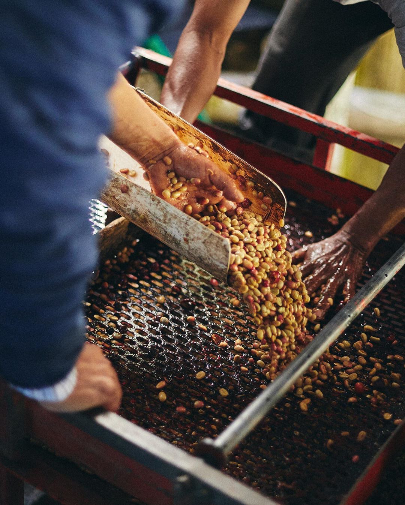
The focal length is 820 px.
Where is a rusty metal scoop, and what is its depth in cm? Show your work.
Position in the image: (173, 217)
Opposite edges: (100, 146), (278, 226)
Apparent size = √((278 − 100)² + (226 − 146)²) = 195 px
Physical size ≈ 31.7 cm
Depth = focal length × physical size ÷ apparent size = 820 × 31.7 ÷ 195 = 133.3 cm
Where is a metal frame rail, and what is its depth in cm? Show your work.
Position in the image: (285, 114)
Opposite edges: (133, 53), (392, 158)
Apparent size = √((392 − 133)² + (158 − 53)²) = 279 px
Physical size ≈ 58.6 cm
Depth = focal length × physical size ÷ apparent size = 820 × 58.6 ÷ 279 = 172.2 cm
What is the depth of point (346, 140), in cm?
167.3
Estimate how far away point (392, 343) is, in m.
1.442
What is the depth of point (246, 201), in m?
1.439
